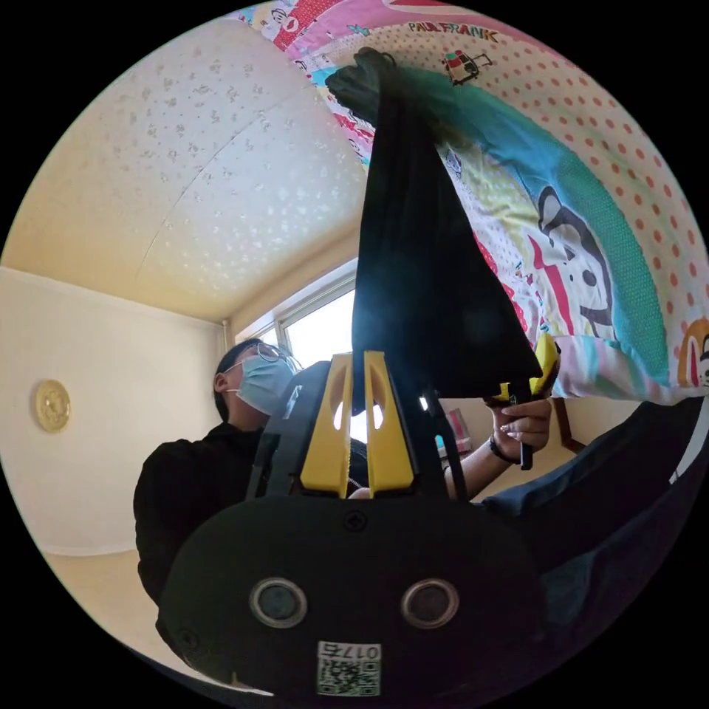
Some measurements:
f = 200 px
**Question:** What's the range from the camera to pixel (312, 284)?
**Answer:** I'd say 187.8 centimeters.

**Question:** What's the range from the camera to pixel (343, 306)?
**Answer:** I'd say 196.2 centimeters.

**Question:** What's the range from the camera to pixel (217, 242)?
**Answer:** I'd say 129.1 centimeters.

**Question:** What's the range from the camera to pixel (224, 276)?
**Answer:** I'd say 168.4 centimeters.

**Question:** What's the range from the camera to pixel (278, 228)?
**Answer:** I'd say 141.7 centimeters.

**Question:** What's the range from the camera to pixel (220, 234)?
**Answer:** I'd say 123.4 centimeters.

